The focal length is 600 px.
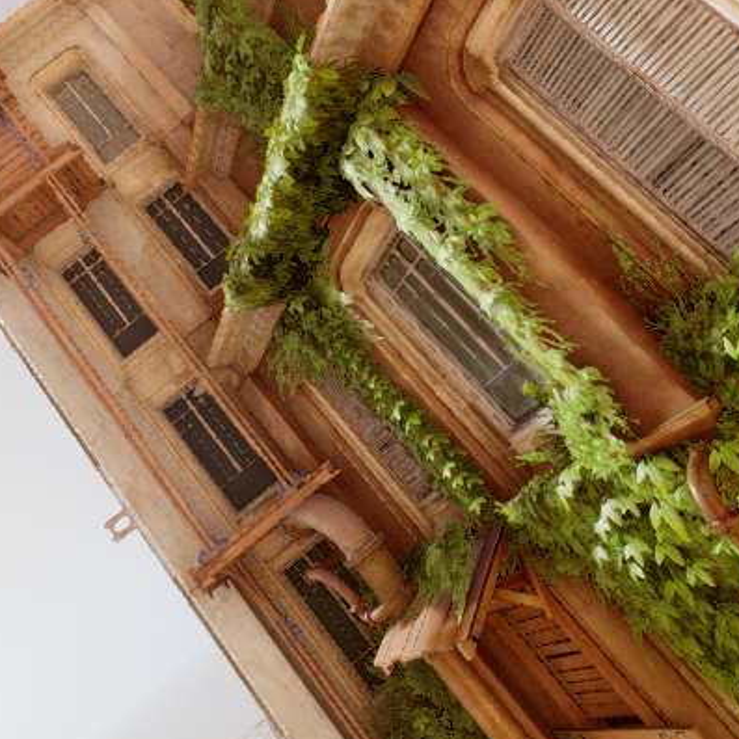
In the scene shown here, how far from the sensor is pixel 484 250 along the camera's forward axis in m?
5.51

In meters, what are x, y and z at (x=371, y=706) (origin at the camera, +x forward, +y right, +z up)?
(10.05, -0.02, -5.69)

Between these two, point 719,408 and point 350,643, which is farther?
point 350,643

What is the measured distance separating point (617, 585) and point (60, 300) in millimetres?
10719

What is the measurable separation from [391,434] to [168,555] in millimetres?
5078

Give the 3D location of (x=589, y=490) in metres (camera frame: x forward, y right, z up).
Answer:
(6.12, 2.07, -1.18)

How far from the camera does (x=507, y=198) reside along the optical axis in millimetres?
5509

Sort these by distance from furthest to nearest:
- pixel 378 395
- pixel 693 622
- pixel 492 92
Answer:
pixel 378 395 → pixel 693 622 → pixel 492 92

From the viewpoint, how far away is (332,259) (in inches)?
294

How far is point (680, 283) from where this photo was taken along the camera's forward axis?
5034 mm

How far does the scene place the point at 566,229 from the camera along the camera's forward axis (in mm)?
5423

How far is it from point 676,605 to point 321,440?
5178 millimetres

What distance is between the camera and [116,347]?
38.1 ft

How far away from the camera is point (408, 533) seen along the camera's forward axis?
902 cm

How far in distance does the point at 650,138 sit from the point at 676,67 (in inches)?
21.3

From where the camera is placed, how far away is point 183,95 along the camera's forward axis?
1248cm

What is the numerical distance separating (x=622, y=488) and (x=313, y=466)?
4.95 m

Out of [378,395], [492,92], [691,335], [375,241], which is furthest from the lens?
[378,395]

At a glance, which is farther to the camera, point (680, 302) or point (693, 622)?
point (693, 622)

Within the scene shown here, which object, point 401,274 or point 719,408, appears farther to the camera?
point 401,274

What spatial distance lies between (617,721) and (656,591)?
11.0 ft

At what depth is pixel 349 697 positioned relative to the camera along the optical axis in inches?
389

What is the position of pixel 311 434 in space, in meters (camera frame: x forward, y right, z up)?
(9.65, -0.99, -1.07)
